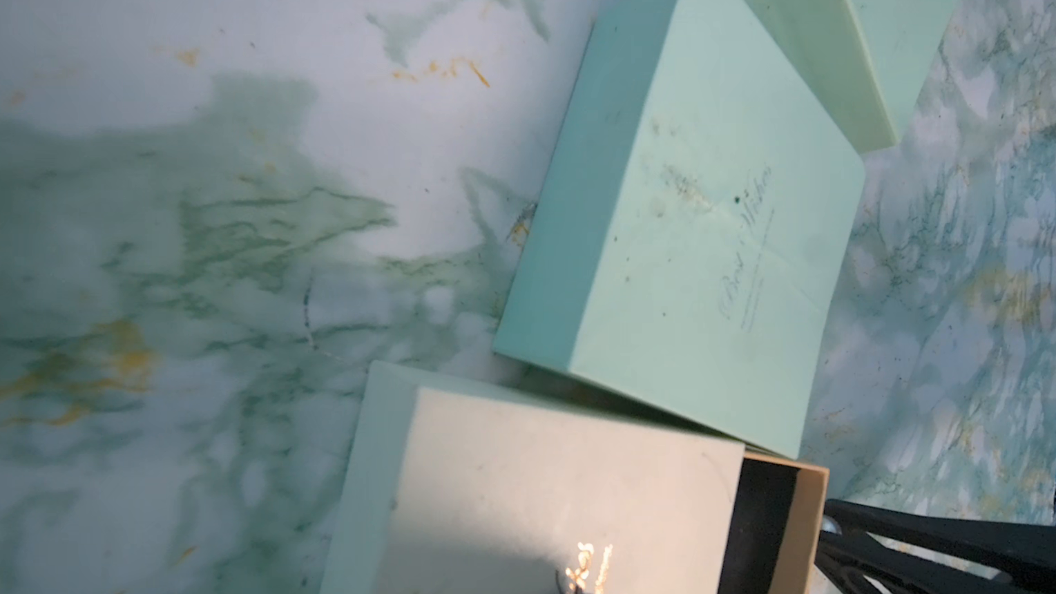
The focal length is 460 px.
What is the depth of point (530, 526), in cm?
8.9
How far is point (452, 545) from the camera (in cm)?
8.1
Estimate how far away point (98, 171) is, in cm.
7.7
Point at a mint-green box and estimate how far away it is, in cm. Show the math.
Pixel: (706, 174)
Edge pixels: (644, 401), (762, 26)
Size in the image = √((762 − 644)² + (401 − 26)²) = 393 px
Actual size ≈ 9.1 cm
Distance = focal length × actual size / size in the image = 460 × 9.1 / 393 = 10.7 cm
